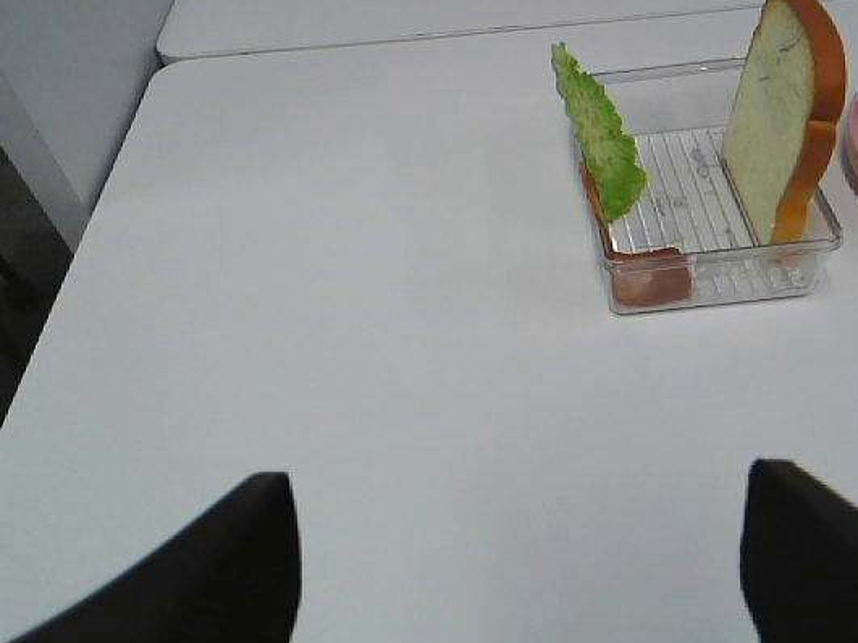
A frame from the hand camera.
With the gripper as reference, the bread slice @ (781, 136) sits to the right.
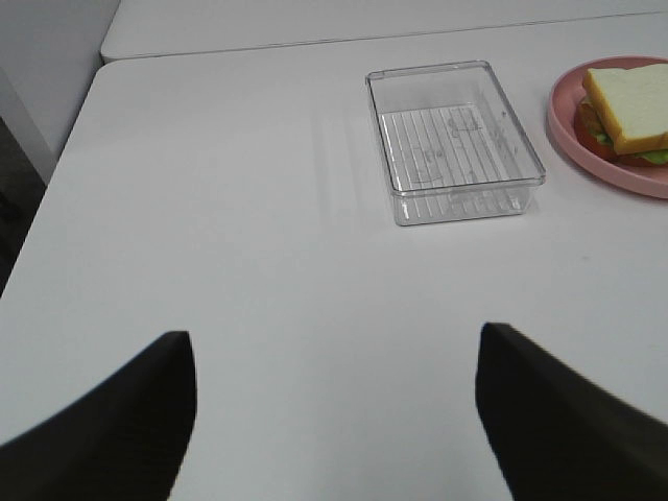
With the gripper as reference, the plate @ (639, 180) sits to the right.
